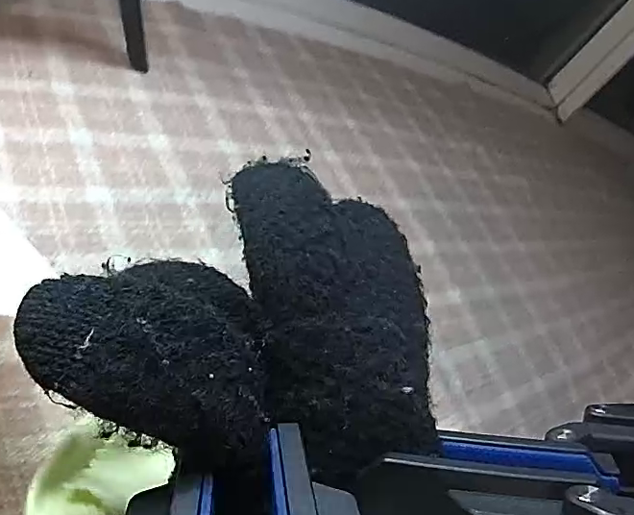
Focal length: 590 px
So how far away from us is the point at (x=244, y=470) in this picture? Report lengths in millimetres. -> It's roughly 109 mm from the lens.
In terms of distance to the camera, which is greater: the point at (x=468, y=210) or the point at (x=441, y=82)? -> The point at (x=441, y=82), I'd say.
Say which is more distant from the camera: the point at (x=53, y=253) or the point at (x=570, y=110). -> My answer is the point at (x=570, y=110).
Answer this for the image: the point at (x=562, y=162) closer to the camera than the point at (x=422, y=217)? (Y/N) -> N
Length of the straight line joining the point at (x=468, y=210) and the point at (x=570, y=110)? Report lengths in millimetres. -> It comes to 564 mm.
